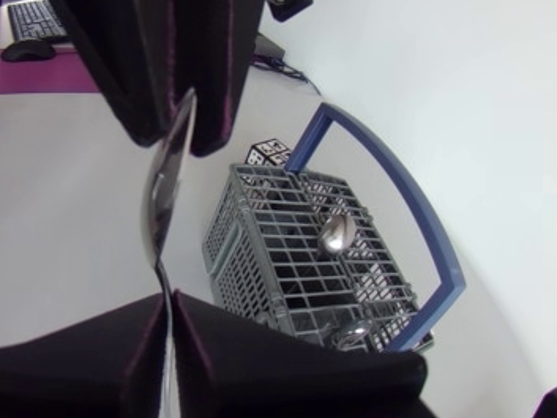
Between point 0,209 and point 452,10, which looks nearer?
point 0,209

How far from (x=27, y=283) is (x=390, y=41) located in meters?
0.905

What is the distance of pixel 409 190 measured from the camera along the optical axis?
0.238m

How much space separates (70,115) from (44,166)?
14.2 centimetres

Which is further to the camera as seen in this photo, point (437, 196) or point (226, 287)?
point (437, 196)

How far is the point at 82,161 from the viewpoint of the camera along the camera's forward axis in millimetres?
431

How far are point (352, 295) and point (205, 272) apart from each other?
0.179m

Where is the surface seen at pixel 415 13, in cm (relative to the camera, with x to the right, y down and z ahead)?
(36.5, -45.3, 73.5)

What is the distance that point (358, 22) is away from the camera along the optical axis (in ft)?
2.889

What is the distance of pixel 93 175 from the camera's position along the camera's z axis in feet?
1.387

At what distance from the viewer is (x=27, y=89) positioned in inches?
19.76

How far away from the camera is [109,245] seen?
1.170 ft

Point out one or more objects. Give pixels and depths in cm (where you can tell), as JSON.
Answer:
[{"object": "spoon", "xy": [335, 232], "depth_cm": 29.8}, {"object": "slim silver utensil", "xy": [160, 201]}]

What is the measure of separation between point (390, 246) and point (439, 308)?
0.392 m

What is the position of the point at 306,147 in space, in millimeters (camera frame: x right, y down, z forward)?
(30, -60, 353)

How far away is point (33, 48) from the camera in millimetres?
571

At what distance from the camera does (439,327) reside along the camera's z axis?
19.62 inches
